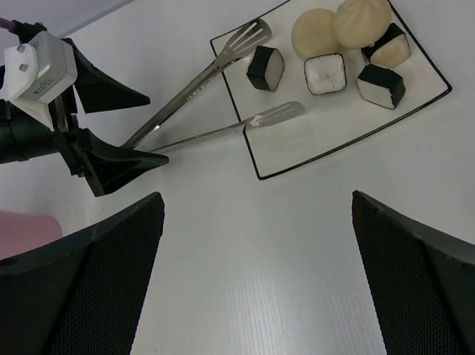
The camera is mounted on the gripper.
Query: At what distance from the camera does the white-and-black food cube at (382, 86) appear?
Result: I'd estimate 31.8 centimetres.
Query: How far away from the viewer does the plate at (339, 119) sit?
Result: Somewhere near 36.8 centimetres.
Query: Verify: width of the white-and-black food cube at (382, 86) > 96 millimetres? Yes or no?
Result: no
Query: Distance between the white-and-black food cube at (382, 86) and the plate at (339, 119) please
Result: 6.4 centimetres
